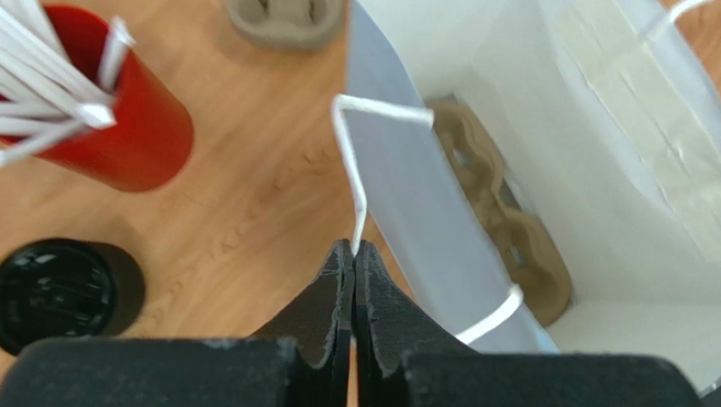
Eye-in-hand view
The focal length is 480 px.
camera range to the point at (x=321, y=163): 18.2 in.
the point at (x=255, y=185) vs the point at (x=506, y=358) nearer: The point at (x=506, y=358).
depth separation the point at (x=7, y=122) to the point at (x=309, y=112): 6.5 in.
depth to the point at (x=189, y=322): 17.1 in.
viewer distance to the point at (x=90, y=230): 17.5 in.
